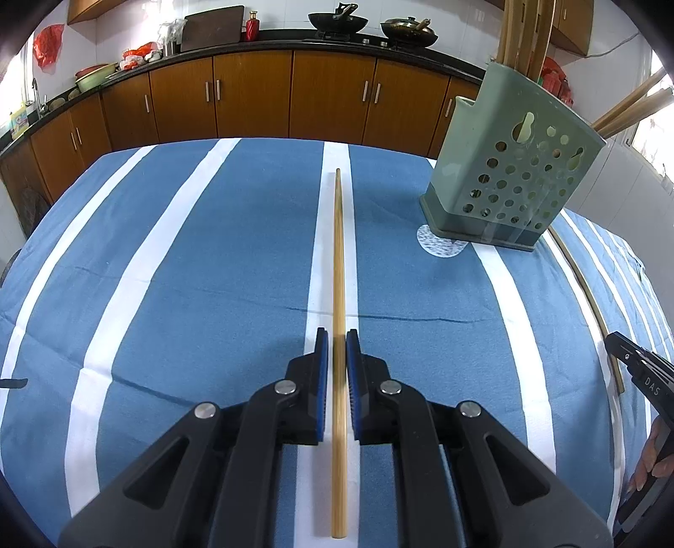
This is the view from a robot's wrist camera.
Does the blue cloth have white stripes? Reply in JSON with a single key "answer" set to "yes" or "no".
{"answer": "yes"}

How much farther into the scene does the point at <204, 134> lie than the point at <326, 172>, in cm? Leave out the unit.
85.7

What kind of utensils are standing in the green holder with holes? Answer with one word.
Chopsticks

I want to know how far the green perforated utensil holder at pixel <512, 169> is from the camera. Use cm. Leave out the unit.
14.4

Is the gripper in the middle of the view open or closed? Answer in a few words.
Nearly closed, with a small gap

Estimate the distance that separates the green perforated utensil holder at pixel <512, 169> and the bamboo chopstick at pixel <338, 270>. Use cm. Leave out the unit.
14.6

